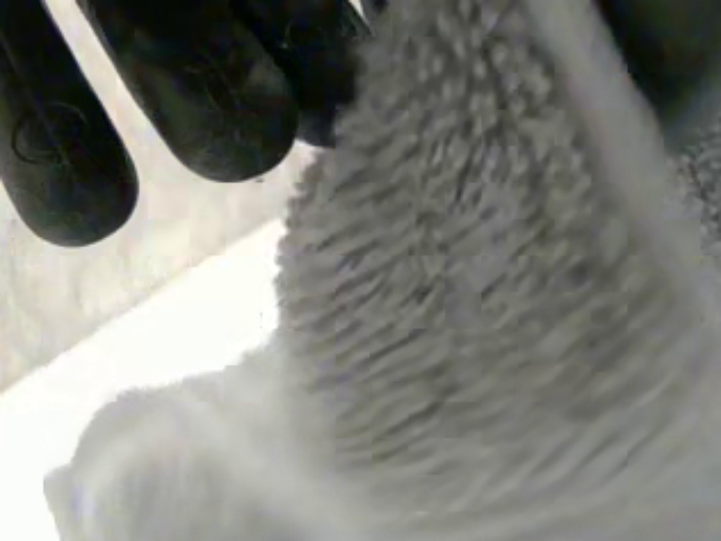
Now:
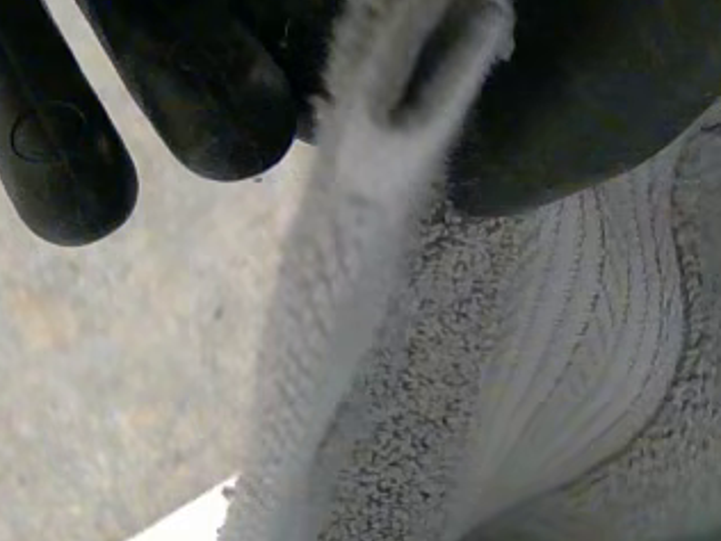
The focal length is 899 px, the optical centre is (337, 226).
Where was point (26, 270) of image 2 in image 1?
out of view
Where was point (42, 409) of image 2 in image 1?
out of view
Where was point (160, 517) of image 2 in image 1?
out of view
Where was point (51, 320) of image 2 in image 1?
out of view
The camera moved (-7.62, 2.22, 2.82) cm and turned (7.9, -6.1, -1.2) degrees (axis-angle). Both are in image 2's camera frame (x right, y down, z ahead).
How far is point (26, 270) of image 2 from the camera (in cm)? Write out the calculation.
Match in image 1: out of view, so can't triangulate
Estimated depth ≈ 55.8 cm
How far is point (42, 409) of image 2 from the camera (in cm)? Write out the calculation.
Match in image 1: out of view, so can't triangulate
Estimated depth ≈ 55.9 cm
